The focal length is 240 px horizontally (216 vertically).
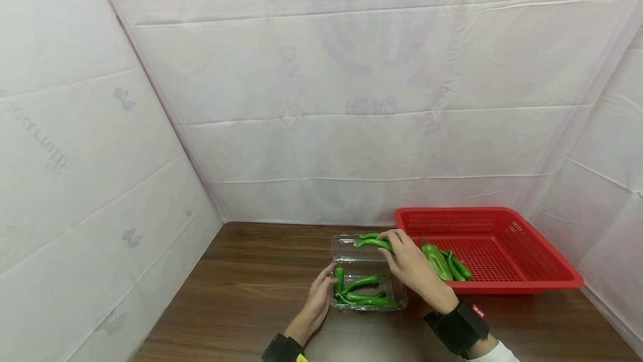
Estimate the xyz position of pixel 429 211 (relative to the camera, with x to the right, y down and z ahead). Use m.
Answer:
(0.299, 0.103, 0.704)

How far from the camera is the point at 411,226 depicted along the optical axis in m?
0.71

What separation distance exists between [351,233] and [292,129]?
1.353ft

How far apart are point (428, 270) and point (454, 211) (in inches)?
13.58

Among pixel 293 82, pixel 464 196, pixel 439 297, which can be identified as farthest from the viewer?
pixel 464 196

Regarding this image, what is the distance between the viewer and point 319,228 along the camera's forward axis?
79.7 cm

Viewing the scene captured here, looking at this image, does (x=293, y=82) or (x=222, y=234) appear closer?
(x=293, y=82)

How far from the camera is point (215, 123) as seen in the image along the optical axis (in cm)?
57.2

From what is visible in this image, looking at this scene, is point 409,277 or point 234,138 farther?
point 234,138

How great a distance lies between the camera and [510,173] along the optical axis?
24.57 inches

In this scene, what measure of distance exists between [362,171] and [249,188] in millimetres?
343

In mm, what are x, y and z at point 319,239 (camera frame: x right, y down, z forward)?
(-30, 207, 743)

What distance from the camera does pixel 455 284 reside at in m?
0.54

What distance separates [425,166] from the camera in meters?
0.62

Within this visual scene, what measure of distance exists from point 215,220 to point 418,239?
646 millimetres

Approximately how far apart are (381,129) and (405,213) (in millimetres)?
298

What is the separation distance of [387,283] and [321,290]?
18.4cm

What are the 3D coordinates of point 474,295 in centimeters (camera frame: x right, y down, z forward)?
(34.6, 30.3, 56.0)

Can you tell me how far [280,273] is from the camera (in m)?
0.64

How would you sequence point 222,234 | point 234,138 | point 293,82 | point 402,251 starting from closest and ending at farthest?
point 402,251 → point 293,82 → point 234,138 → point 222,234

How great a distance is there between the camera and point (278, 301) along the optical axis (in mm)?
577

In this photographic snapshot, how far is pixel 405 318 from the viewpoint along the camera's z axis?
54.6cm
